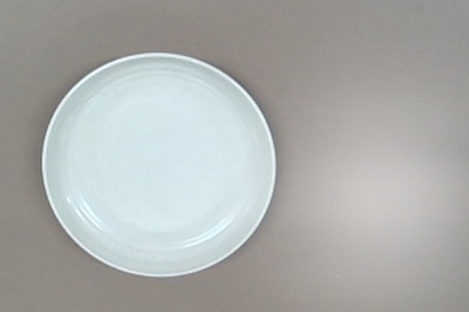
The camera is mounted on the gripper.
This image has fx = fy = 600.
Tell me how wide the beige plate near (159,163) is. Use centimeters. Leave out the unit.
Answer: 19.9
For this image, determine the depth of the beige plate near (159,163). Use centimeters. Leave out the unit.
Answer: 53.3
